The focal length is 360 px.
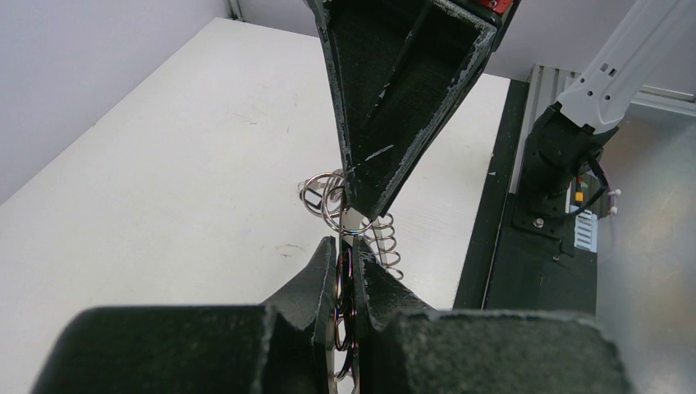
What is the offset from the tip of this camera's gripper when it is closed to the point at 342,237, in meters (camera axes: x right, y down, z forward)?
(-0.002, -0.004, -0.009)

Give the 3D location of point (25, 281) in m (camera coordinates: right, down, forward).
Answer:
(-0.454, 0.111, 0.488)

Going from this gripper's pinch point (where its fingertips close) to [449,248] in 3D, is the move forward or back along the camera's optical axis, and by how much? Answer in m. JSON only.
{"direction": "forward", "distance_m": 0.349}

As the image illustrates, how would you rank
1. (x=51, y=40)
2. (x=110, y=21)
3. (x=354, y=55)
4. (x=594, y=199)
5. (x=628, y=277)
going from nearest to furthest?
(x=354, y=55)
(x=628, y=277)
(x=594, y=199)
(x=51, y=40)
(x=110, y=21)

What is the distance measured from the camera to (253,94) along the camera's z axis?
2.268 feet

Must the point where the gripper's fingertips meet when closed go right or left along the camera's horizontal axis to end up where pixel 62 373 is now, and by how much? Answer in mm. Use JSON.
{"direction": "left", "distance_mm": 23}

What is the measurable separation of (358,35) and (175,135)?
59.8cm

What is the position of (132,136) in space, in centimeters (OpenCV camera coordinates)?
(-39.8, -11.7, 63.9)

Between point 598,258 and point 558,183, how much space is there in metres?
0.115

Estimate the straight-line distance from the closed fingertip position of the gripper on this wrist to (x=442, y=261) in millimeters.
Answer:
365

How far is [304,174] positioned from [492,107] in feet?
1.198

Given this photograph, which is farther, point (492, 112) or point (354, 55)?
point (492, 112)

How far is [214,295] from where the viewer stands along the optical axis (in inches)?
18.51

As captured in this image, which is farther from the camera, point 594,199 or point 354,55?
point 594,199

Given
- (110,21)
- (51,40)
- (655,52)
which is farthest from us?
(110,21)

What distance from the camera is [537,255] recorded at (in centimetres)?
48.7

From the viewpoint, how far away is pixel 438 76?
12.9 centimetres

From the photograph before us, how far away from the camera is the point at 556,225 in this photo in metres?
0.507

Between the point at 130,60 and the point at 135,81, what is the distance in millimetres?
42

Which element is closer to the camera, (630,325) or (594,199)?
(630,325)

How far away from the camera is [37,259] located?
506 mm

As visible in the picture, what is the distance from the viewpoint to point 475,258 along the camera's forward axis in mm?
491

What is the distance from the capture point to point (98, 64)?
0.631 metres

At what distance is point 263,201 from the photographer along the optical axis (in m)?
0.551

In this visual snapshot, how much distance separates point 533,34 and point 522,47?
0.097ft

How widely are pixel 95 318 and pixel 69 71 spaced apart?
2.475ft

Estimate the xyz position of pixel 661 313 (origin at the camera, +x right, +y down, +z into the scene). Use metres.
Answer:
(0.387, 0.140, 0.440)
